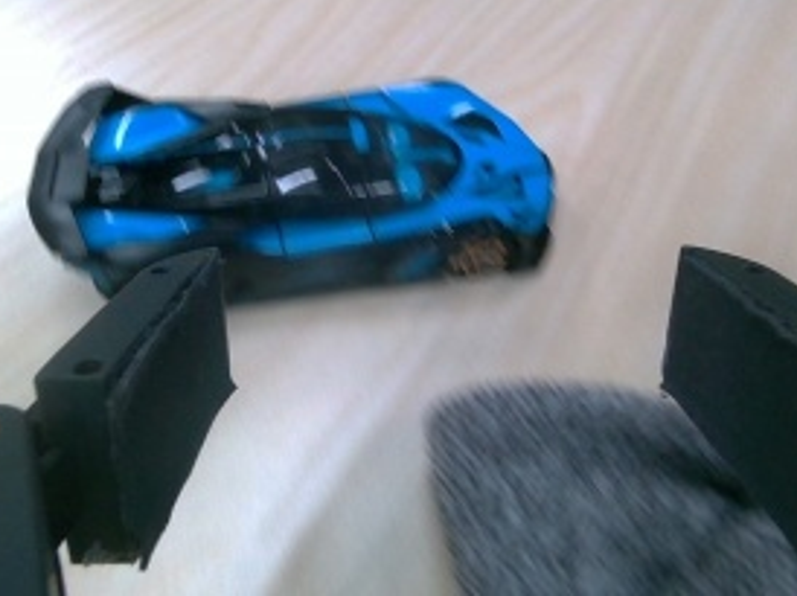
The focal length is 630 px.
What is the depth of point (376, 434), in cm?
16.4
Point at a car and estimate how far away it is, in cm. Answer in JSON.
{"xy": [382, 184], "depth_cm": 18.1}
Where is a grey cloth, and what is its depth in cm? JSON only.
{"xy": [594, 504], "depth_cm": 14.7}
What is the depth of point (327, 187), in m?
0.18
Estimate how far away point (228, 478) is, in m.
0.16
